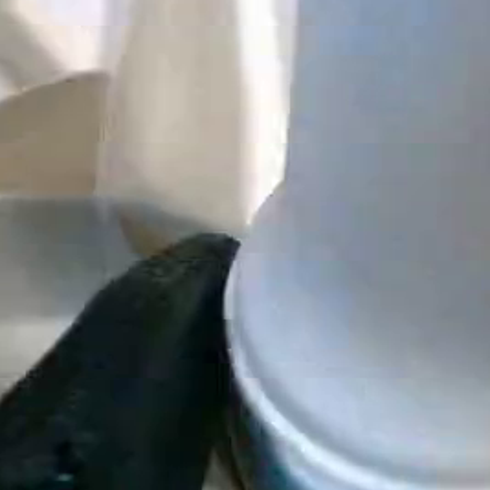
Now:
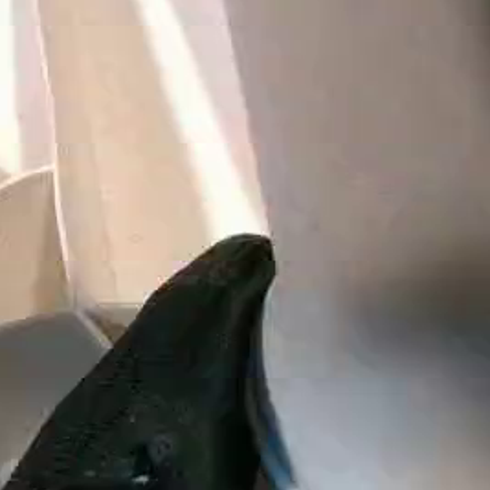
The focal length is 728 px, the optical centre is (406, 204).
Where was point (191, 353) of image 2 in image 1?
on the gripper
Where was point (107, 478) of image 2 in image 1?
on the gripper
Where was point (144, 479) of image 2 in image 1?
on the gripper
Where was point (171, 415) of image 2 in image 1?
on the gripper
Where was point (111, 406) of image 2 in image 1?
on the gripper
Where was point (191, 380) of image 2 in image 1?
on the gripper
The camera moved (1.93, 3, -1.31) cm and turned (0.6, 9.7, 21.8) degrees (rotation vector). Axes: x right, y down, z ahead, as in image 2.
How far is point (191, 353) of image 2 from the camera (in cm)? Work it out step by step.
Same point in image 1: it moves with the camera, so can't triangulate
Estimated depth ≈ 7.5 cm
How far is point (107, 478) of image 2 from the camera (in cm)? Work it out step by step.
Same point in image 1: it moves with the camera, so can't triangulate
Estimated depth ≈ 6.2 cm
